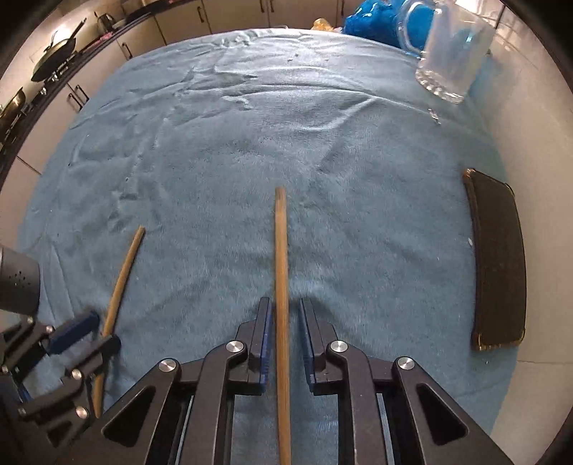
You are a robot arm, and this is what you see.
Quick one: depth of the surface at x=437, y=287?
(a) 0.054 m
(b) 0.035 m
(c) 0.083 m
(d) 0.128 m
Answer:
d
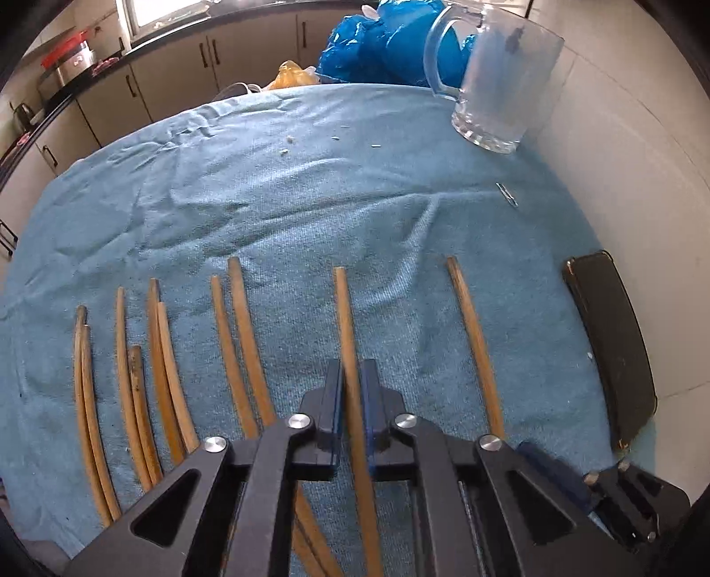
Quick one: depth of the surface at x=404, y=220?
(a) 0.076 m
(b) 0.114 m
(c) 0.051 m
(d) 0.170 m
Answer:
d
